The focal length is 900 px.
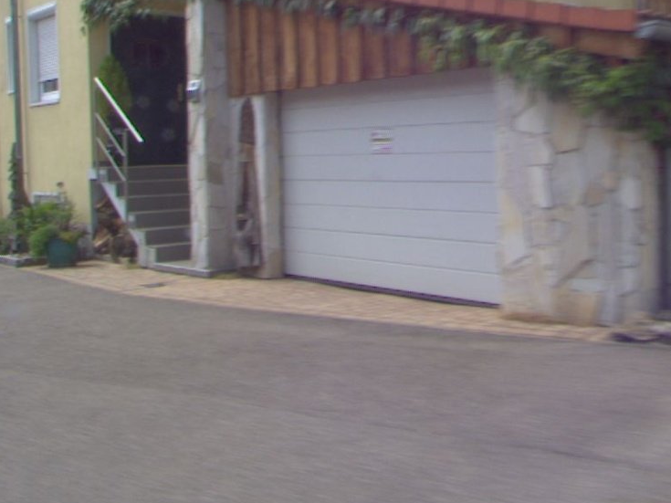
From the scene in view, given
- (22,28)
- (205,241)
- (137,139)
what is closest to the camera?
(205,241)

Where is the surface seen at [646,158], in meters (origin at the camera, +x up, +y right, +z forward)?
(0.65, 2.29, 6.35)

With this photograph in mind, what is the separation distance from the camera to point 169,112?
13.4m

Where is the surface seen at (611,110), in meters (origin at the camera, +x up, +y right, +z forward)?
(0.96, 1.97, 6.16)

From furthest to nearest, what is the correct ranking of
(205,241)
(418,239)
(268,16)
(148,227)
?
(148,227)
(205,241)
(268,16)
(418,239)

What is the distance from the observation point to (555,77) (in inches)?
249

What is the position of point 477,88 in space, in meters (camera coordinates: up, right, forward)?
(1.35, 1.21, 7.55)

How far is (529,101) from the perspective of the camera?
267 inches

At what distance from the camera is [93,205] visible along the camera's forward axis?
12927 millimetres

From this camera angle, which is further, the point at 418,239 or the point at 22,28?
the point at 22,28

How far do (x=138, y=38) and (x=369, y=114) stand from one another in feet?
18.2

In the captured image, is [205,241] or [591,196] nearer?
[591,196]

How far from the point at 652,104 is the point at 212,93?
5551 mm

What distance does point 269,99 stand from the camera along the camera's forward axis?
32.4 feet

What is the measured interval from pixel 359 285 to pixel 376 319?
1626 millimetres

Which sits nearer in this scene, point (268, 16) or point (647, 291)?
point (647, 291)

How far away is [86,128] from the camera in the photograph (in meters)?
12.9

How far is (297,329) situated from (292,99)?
11.0ft

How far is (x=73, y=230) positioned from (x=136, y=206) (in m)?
0.94

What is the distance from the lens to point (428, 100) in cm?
806

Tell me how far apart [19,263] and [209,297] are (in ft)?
14.5

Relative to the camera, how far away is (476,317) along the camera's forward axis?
734cm

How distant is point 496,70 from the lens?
22.5 feet
